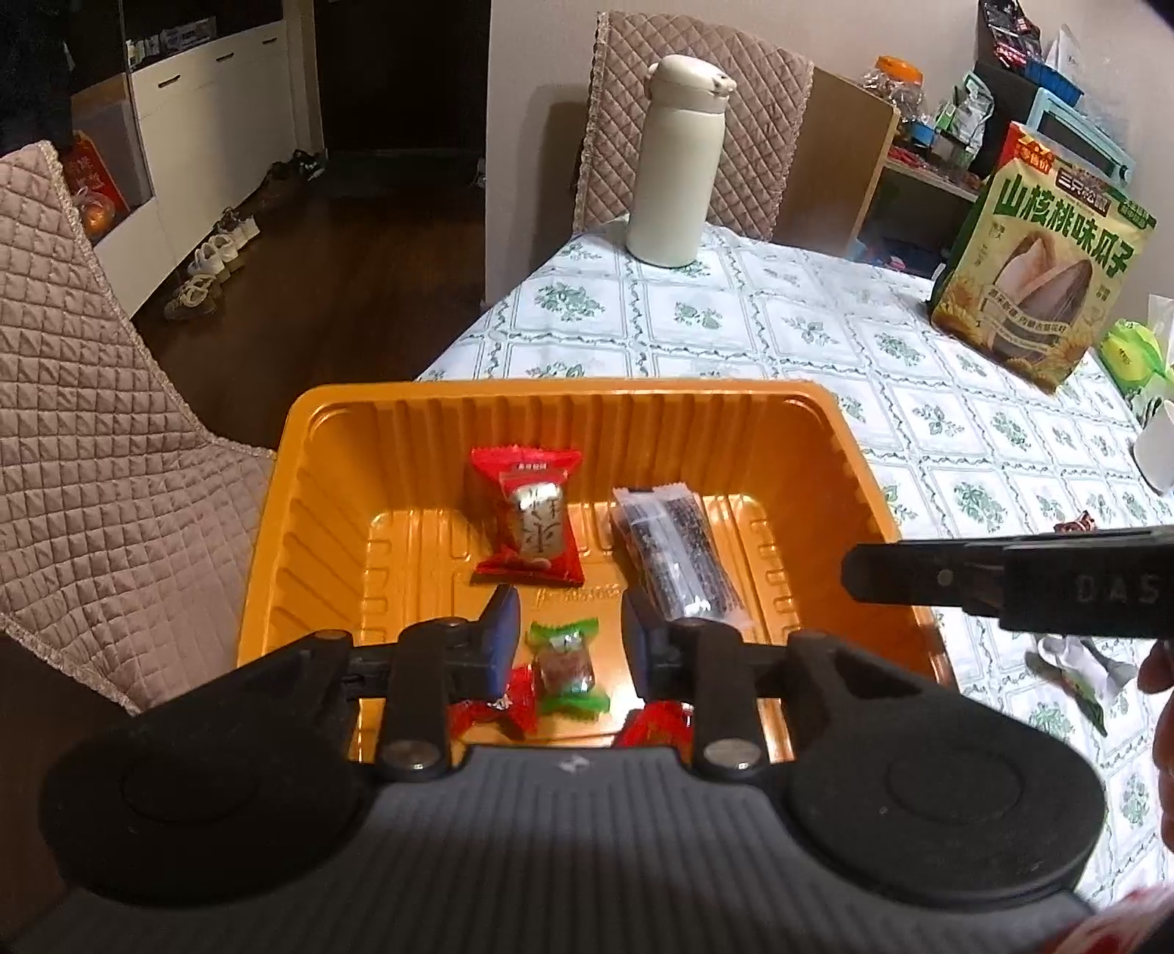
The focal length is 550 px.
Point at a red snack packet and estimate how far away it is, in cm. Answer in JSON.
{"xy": [536, 541], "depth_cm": 24.0}
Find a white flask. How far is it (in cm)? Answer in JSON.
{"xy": [682, 137], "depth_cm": 37.0}
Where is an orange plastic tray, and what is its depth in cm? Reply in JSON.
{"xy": [376, 525], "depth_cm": 26.8}
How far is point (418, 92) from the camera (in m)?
2.19
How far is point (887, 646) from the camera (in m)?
0.20
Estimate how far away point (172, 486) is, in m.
0.61
